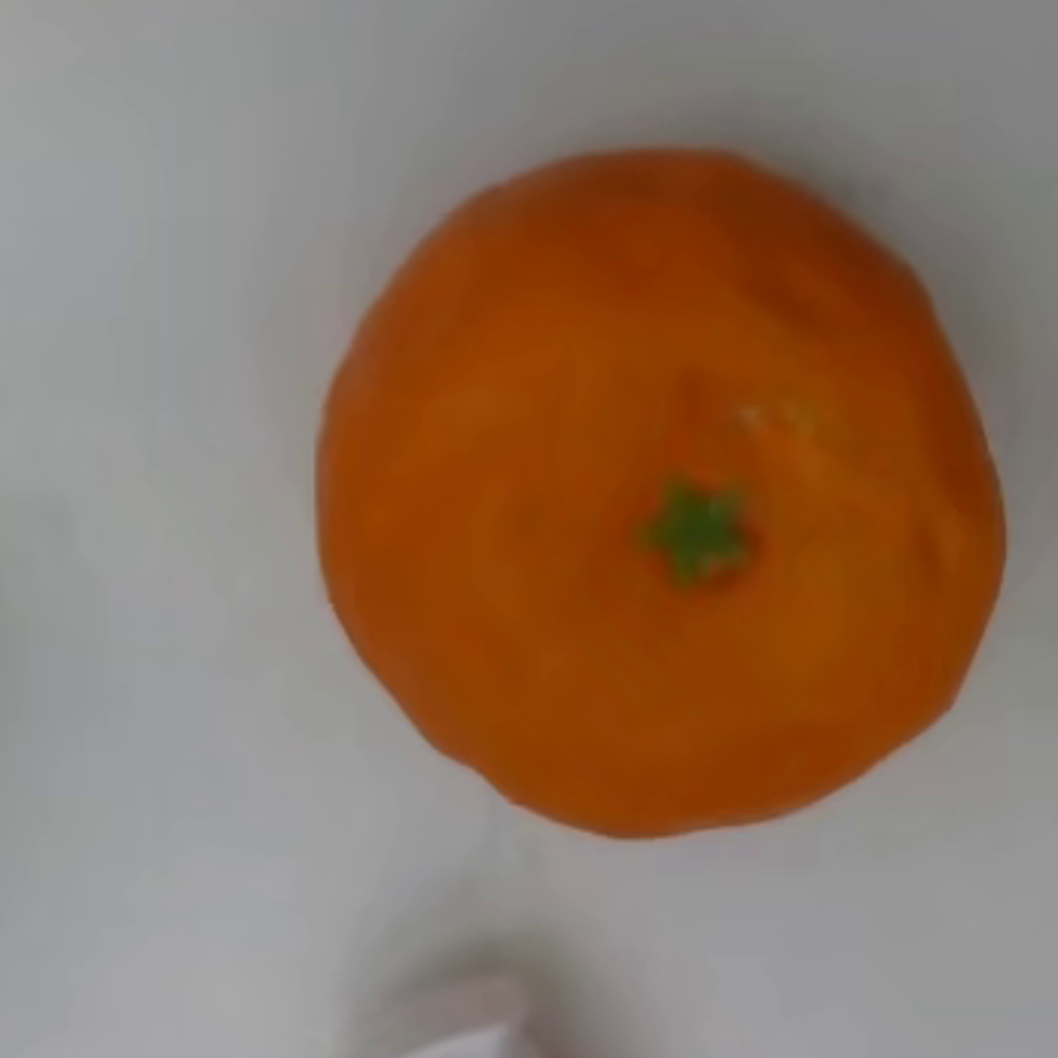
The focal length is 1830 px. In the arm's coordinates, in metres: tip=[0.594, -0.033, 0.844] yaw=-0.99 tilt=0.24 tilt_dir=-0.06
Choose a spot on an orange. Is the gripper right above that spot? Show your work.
Orange: at (663, 492)
Where the gripper would land: (452, 544)
Offset right in the image: about 0.020 m
Offset up in the image: about 0.006 m
Image right, in the arm's axes = (cos(yaw), sin(yaw)) = (cos(-0.99), sin(-0.99)) = (0.549, -0.836)
Image up, in the arm's axes = (-sin(yaw), cos(yaw)) = (0.836, 0.549)
Move = offset right * image right + offset up * image up = 0.020 * (0.549, -0.836) + 0.006 * (0.836, 0.549) = (0.016, -0.013) m
New position = tip + move = (0.594, -0.033) + (0.016, -0.013) = (0.610, -0.046) m
Length of the move = sqrt(0.016^2 + (-0.013)^2) = 0.021 m
Lined up (within 0.02 m)? 0.021 >= 0.02, so no
